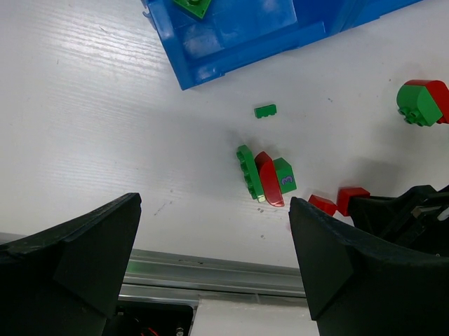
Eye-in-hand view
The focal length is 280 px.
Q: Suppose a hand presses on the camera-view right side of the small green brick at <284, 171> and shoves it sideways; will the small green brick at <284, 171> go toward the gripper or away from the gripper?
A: toward the gripper
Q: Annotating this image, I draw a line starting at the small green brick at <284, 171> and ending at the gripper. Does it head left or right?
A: left
